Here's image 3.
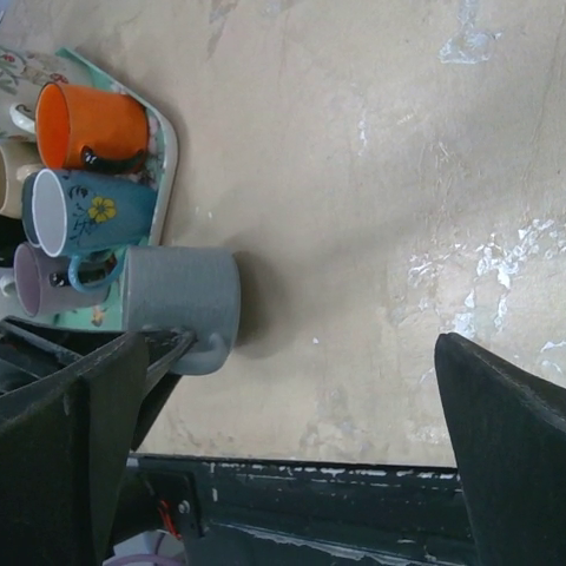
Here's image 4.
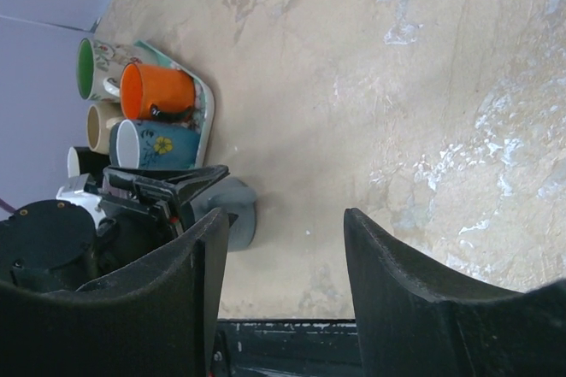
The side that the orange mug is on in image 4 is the left.
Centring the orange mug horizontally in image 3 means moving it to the right.
